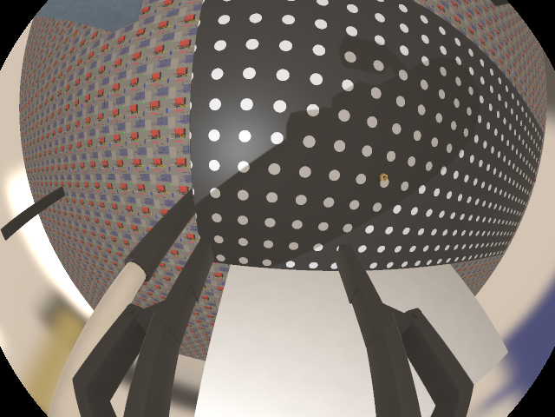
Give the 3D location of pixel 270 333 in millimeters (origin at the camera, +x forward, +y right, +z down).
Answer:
(518, -20, 390)

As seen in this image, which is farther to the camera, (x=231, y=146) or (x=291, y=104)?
(x=231, y=146)

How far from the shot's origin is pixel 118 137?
1.116 metres

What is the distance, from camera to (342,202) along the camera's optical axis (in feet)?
1.086

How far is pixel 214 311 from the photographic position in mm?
2047

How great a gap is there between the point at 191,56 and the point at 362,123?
4.167ft

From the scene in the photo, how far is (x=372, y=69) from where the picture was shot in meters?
0.224

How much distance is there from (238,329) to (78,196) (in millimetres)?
2360

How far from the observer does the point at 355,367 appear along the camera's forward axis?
402mm

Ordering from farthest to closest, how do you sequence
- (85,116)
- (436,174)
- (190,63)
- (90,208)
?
(90,208) > (85,116) > (190,63) > (436,174)

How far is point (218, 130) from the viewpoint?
27.6 centimetres

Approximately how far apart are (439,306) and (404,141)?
2.634 feet

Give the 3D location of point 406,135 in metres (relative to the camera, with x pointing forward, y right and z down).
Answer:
(0.270, 0.226, -0.127)

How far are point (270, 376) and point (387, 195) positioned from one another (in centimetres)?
53.6

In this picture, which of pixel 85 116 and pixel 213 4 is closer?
pixel 213 4

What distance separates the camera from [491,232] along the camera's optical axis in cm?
37.2

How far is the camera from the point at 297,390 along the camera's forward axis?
0.349 meters

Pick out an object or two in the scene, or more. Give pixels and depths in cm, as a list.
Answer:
- nut [381,175]: 30.0 cm
